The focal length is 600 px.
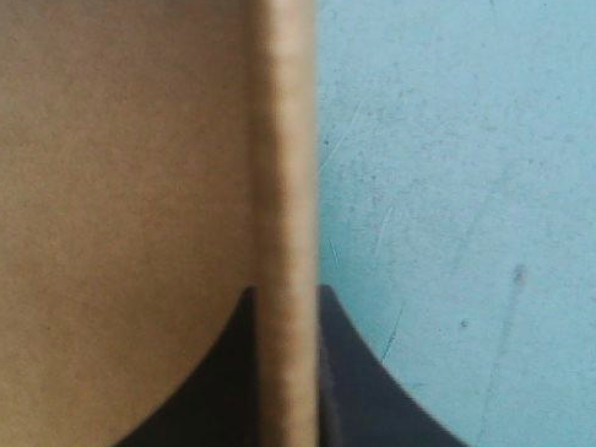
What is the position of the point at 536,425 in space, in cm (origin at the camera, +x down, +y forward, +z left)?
(9.8, 31.1, -11.6)

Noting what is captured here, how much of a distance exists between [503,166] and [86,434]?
0.775 feet

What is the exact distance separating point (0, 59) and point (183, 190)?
0.055 m

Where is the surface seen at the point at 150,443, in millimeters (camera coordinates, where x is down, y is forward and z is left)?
(25, 71, 17)

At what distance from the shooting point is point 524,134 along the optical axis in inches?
12.52

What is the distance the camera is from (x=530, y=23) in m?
0.321

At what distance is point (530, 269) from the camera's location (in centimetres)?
31.5

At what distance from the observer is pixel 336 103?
1.059 feet

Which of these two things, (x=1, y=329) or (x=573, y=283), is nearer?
(x=1, y=329)

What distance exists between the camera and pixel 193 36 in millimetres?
140

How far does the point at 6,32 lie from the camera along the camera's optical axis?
5.68 inches

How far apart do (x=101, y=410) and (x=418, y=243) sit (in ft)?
0.629

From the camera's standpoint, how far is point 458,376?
0.314 metres

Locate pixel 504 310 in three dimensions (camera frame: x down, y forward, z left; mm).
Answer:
(43, 314, -104)

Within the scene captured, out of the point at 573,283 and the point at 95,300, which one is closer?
the point at 95,300

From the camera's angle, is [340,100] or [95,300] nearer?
[95,300]

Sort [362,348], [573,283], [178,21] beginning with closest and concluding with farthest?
[362,348] → [178,21] → [573,283]

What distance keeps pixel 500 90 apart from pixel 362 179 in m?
0.087

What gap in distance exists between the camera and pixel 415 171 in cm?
32.0

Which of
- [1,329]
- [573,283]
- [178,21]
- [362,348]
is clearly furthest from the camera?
[573,283]

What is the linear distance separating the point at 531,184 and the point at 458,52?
0.080 meters

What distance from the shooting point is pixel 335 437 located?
7.5cm

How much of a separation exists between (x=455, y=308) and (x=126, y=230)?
206mm
